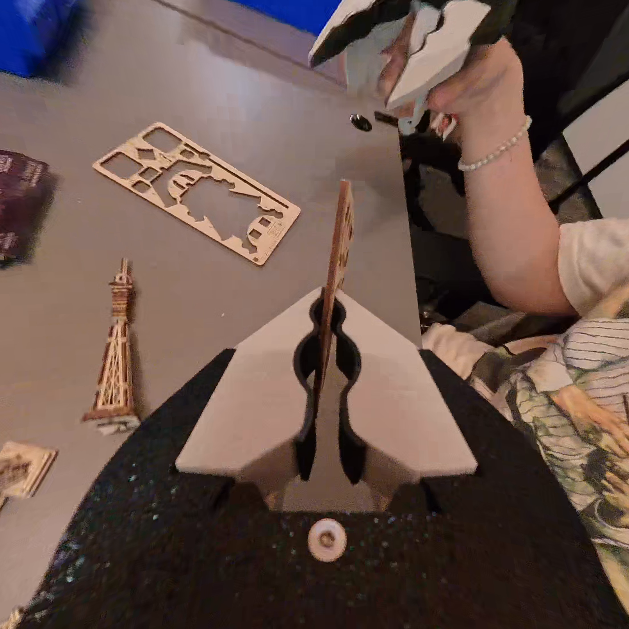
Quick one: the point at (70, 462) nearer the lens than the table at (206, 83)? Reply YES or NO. YES
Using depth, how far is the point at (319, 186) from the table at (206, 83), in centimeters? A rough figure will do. 18 cm
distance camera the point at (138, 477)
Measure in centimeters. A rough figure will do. 6 cm
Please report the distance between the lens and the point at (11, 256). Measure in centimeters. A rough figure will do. 22 cm
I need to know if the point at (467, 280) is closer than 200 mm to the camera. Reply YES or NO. NO
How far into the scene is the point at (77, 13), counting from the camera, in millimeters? 367 mm
